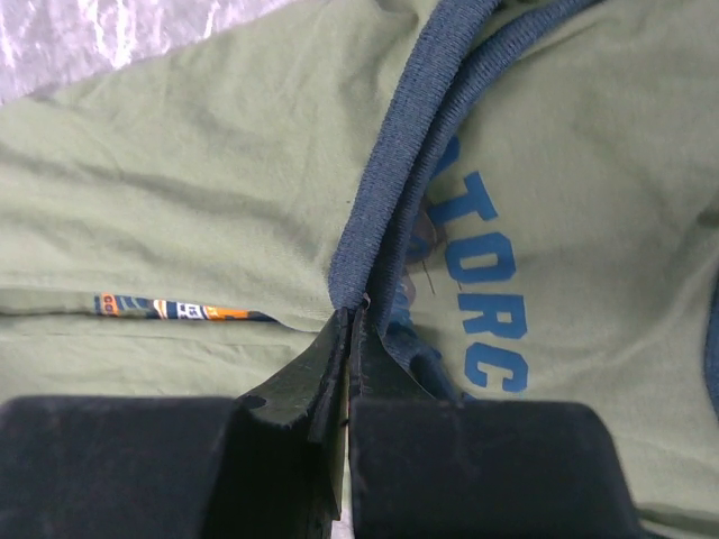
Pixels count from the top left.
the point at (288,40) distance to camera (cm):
18
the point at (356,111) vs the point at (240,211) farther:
point at (240,211)
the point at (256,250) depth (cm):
21
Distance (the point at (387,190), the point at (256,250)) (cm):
9
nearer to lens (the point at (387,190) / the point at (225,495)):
point at (225,495)
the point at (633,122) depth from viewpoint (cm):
15
